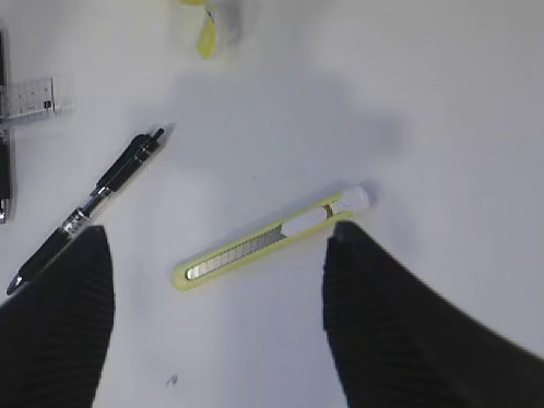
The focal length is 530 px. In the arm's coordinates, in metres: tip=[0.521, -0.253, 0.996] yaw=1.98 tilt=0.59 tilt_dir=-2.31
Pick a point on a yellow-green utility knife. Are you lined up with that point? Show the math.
Yellow-green utility knife: at (272, 239)
Spot straight below the gripper: (300, 202)
Error right in the picture ≈ -0.017 m
Error up in the picture ≈ -0.021 m
Picture right, in the arm's axes = (cos(yaw), sin(yaw)) = (cos(1.98), sin(1.98)) = (-0.398, 0.917)
Picture up, in the arm's axes = (-sin(yaw), cos(yaw)) = (-0.917, -0.398)
Move = error right · picture right + error up · picture up = -0.017 · (-0.398, 0.917) + (-0.021) · (-0.917, -0.398) = (0.026, -0.007) m
Target = tip + move = (0.521, -0.253) + (0.026, -0.007) = (0.547, -0.260) m
Length of the move = √(0.026² + (-0.007)²) = 0.027 m
Lined up (within 0.02 m)? 0.027 ≥ 0.02, so no
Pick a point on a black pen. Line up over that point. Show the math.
Black pen: at (86, 210)
Spot straight below the gripper: (300, 202)
Error right in the picture ≈ -0.138 m
Error up in the picture ≈ -0.004 m
Picture right, in the arm's axes = (cos(yaw), sin(yaw)) = (cos(1.98), sin(1.98)) = (-0.398, 0.917)
Picture up, in the arm's axes = (-sin(yaw), cos(yaw)) = (-0.917, -0.398)
Move = error right · picture right + error up · picture up = -0.138 · (-0.398, 0.917) + (-0.004) · (-0.917, -0.398) = (0.059, -0.125) m
Target = tip + move = (0.521, -0.253) + (0.059, -0.125) = (0.580, -0.378) m
Length of the move = √(0.059² + (-0.125)²) = 0.138 m
Lined up already (within 0.02 m)? 0.138 ≥ 0.02, so no
